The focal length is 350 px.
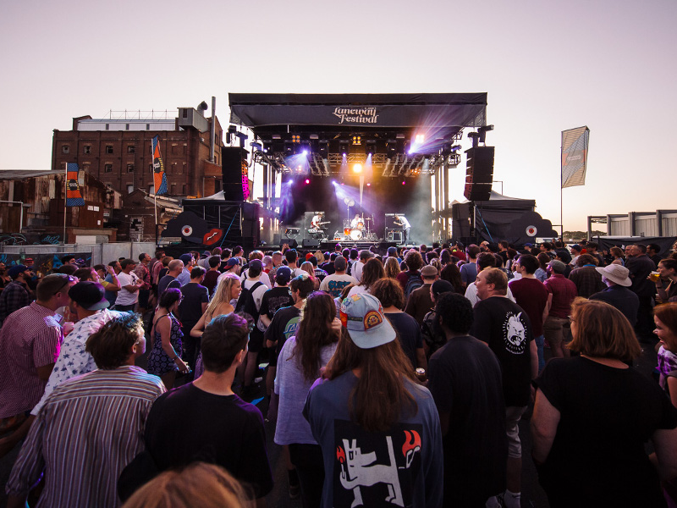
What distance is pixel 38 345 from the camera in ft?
8.51

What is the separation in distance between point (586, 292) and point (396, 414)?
512 cm

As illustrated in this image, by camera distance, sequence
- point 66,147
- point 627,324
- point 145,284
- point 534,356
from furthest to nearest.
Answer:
point 66,147 > point 145,284 > point 534,356 > point 627,324

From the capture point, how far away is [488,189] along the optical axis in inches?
536

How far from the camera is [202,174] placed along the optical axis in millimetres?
39528

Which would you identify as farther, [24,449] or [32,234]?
[32,234]

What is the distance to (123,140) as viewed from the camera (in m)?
39.7

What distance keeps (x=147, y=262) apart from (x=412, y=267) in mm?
6223

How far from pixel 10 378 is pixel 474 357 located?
338 centimetres

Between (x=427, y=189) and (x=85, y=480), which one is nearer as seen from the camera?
(x=85, y=480)

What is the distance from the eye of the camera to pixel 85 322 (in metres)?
2.39

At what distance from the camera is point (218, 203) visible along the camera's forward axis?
14.4 m

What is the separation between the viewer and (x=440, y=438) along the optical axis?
155cm

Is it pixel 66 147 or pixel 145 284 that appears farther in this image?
pixel 66 147

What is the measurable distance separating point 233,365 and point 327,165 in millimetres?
20342

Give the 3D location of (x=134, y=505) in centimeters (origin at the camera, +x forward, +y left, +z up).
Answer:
(58, 33, -41)

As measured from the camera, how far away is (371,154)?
17643mm

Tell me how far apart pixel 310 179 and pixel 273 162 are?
4756mm

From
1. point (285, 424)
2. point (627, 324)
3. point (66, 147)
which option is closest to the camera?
point (627, 324)

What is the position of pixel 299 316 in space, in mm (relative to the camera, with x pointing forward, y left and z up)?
(3075, 344, -546)

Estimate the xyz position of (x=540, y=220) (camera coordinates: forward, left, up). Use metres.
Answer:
(12.78, -7.41, 1.23)

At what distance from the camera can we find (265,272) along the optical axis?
223 inches

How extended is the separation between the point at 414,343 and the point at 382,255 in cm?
1061
